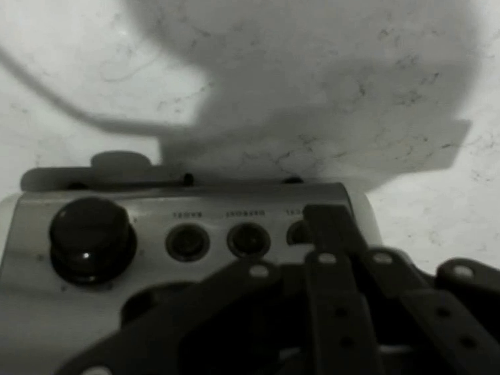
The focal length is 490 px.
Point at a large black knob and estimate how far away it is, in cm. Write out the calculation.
Pixel: (91, 233)
Edge pixels: (89, 197), (96, 283)
Apparent span = sqrt((96 - 89)**2 + (283 - 197)**2) = 86 px
True span ~ 3.1 cm
Depth = focal length * true span / apparent span = 490 * 3.1 / 86 = 17.7 cm
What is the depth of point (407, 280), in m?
0.12
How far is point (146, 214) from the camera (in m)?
0.19
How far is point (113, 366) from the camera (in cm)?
8.8
